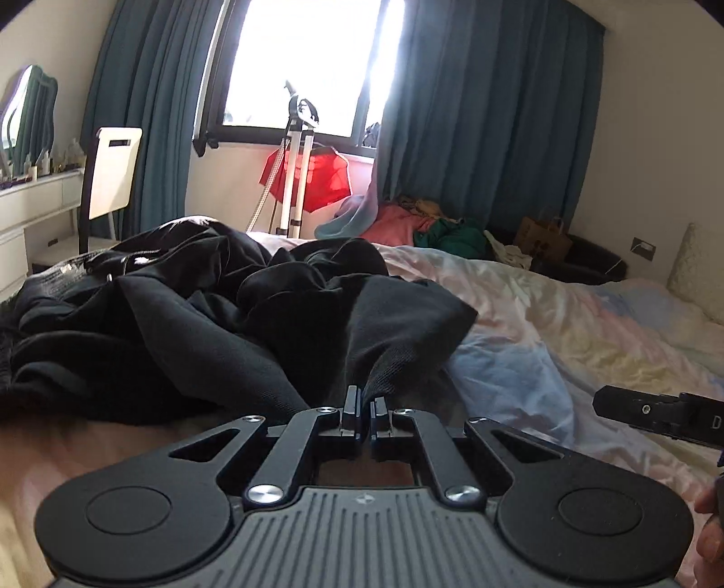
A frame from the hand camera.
**Question:** I need to know which is nearer the camera, the spot at column 502, row 170 or the spot at column 658, row 322.
A) the spot at column 658, row 322 B) the spot at column 502, row 170
**Answer:** A) the spot at column 658, row 322

**Question:** How far into the scene is the spot at column 505, row 236, counting from the camera?
A) 1.96 metres B) 0.91 metres
**Answer:** A) 1.96 metres

**Question:** How far away does the spot at column 376, row 115 sit from the point where this was shot?
A) 1.77 metres B) 1.04 metres C) 0.36 metres D) 0.61 metres
**Answer:** A) 1.77 metres

**Question:** Please report the distance between the lens and the spot at column 355, row 197.
A) 0.90 metres B) 1.61 metres
**Answer:** B) 1.61 metres

**Question:** Guess how far the spot at column 386, row 210 is from the lens.
A) 0.33 metres B) 1.61 metres C) 0.73 metres D) 0.15 metres
**Answer:** B) 1.61 metres

